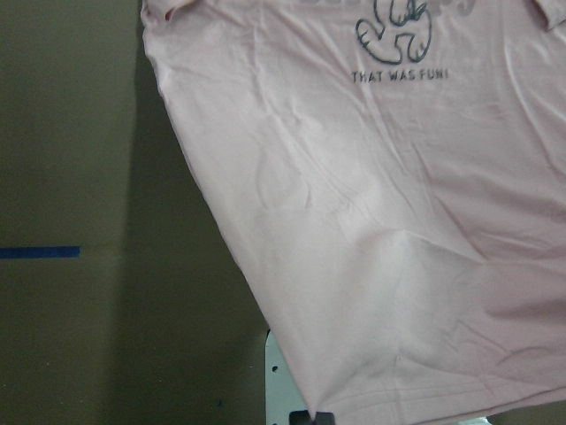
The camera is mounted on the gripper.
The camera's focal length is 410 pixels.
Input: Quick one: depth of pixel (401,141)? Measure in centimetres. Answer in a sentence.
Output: The estimated depth of pixel (401,141) from the camera is 42.0 cm.
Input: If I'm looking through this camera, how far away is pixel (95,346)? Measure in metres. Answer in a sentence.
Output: Along the camera's viewing axis, pixel (95,346) is 0.386 m out.
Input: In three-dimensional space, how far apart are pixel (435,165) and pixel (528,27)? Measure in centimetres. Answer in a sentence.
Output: Pixel (435,165) and pixel (528,27) sit about 19.4 cm from each other.
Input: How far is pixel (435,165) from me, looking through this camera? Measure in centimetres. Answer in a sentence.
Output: Pixel (435,165) sits 42.3 cm from the camera.
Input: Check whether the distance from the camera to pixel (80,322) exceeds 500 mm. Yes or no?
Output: No.
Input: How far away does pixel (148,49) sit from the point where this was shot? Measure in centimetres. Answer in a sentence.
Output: Relative to the camera, pixel (148,49) sits at a depth of 36.6 cm.
